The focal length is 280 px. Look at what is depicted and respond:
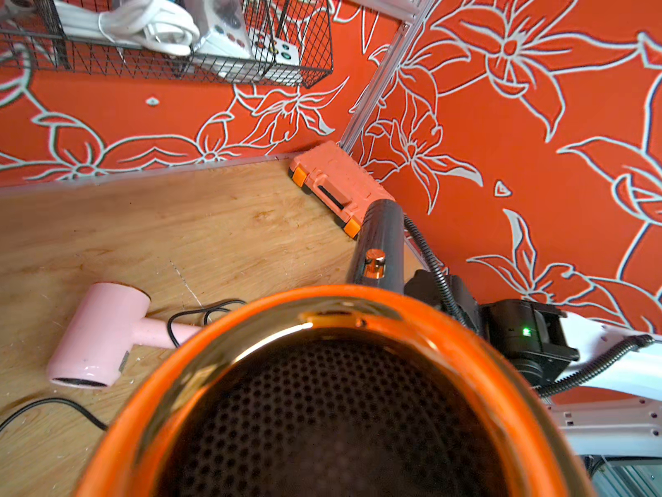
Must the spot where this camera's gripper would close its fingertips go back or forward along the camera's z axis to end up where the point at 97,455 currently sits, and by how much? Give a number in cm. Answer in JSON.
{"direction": "back", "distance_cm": 4.9}

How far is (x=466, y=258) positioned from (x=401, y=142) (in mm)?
368

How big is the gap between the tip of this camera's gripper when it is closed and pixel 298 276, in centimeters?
50.4

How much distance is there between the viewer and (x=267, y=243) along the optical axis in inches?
23.75

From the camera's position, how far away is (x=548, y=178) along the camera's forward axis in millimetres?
600

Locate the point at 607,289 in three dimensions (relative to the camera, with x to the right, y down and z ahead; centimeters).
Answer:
(58.3, 8.0, 58.4)

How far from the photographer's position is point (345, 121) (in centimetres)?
88.2

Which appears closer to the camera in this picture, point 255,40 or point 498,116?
point 255,40

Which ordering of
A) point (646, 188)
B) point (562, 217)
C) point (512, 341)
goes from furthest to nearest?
point (562, 217), point (646, 188), point (512, 341)

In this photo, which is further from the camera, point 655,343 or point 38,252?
point 38,252

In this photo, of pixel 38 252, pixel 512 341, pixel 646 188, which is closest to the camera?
pixel 512 341

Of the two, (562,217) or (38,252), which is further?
(562,217)

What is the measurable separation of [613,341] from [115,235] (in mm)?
710

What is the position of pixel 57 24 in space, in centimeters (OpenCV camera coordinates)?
(-25.2, -19.3, 25.1)

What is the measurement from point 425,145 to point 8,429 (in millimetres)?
903

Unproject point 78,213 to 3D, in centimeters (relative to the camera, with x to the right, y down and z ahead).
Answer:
(-42.6, -5.7, 47.0)

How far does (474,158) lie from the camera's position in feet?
2.282

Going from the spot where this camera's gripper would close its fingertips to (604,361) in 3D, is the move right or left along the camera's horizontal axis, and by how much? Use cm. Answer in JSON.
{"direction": "right", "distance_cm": 28.1}

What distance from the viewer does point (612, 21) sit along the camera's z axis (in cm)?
47.1

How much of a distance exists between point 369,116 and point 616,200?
0.630m

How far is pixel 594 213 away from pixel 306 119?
693 mm

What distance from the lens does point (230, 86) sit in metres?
0.554

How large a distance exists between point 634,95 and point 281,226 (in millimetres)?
701

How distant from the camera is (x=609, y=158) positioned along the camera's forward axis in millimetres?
524

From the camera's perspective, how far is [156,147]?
22.01 inches

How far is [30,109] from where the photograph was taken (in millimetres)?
395

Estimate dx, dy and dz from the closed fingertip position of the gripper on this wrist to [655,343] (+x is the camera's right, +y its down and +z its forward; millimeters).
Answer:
(348, 48, 203)
